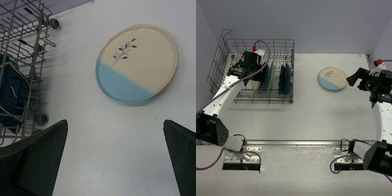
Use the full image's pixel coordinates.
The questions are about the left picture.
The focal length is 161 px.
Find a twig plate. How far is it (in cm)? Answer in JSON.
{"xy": [137, 61], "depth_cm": 40.5}
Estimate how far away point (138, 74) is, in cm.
39.8
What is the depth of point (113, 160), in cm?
37.9
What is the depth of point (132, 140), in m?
0.371
